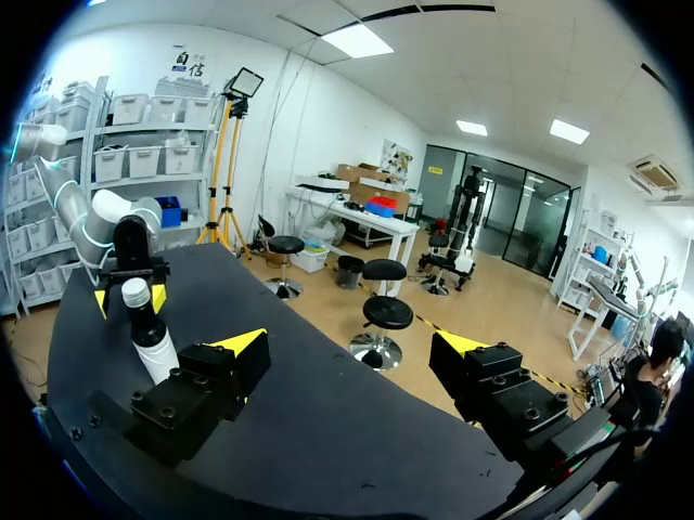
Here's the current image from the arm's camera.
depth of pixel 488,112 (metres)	2.6
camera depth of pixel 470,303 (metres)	2.5
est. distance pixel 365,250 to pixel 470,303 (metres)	1.7
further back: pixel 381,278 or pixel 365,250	pixel 365,250
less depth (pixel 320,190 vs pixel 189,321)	pixel 189,321
